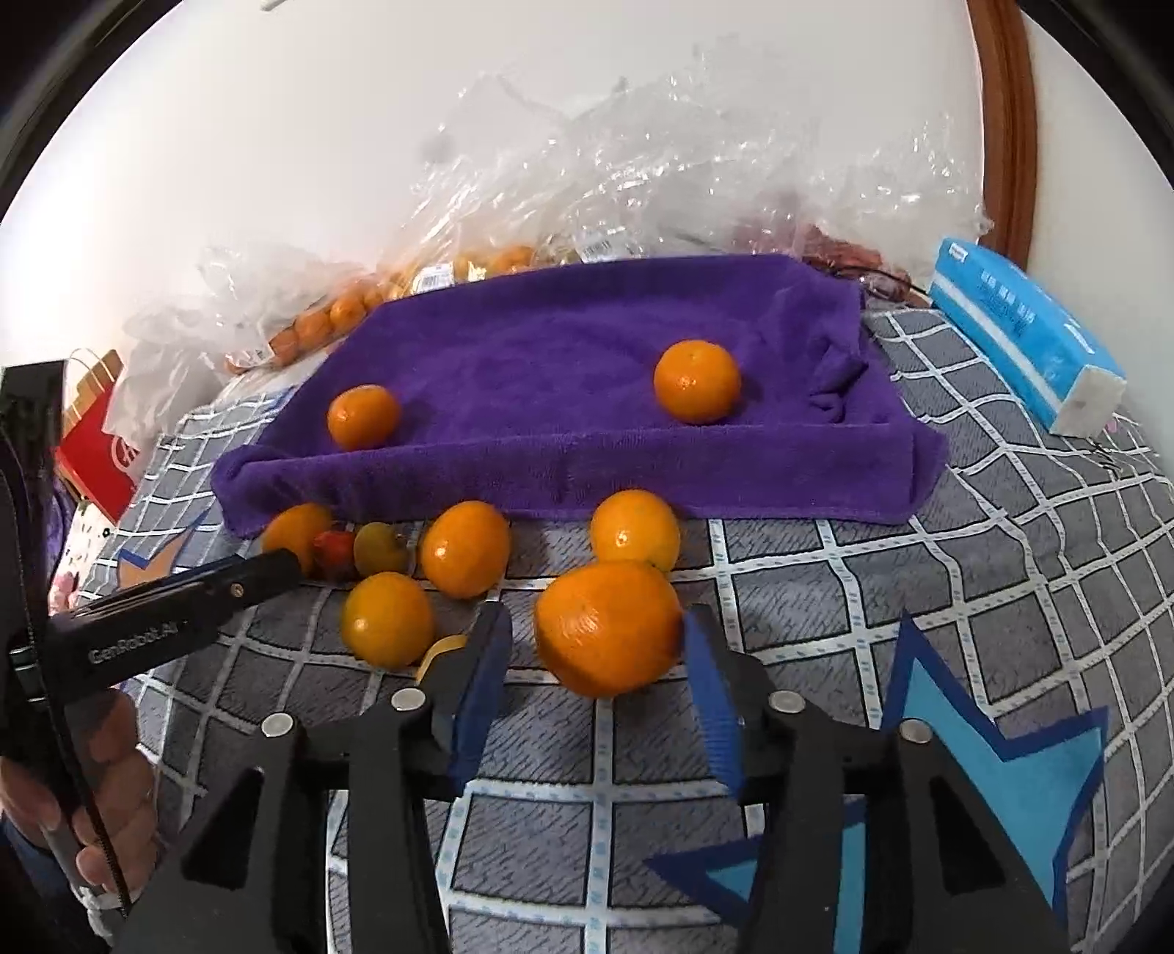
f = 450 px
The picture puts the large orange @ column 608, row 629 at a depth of 102 mm.
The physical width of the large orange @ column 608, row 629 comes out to 38 mm.
